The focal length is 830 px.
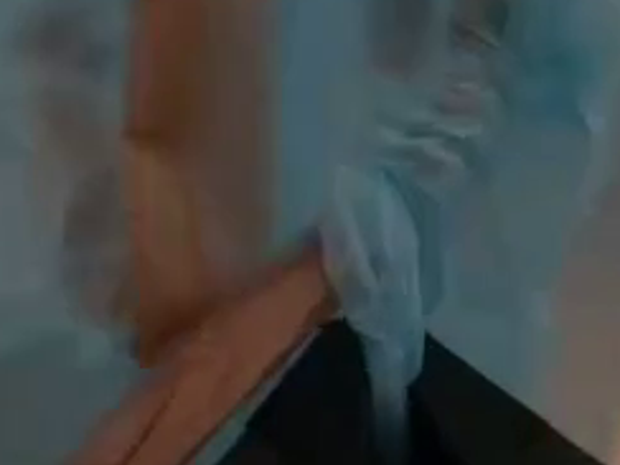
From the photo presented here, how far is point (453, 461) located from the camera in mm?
69

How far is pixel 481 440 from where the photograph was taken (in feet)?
0.236

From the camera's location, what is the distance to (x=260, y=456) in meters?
0.069

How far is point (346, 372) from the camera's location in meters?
0.086

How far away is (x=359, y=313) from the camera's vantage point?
0.310 ft

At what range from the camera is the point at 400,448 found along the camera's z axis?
8.6cm

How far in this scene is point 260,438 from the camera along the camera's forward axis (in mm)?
72

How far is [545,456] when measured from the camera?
0.069 m

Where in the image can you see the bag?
(588, 90)
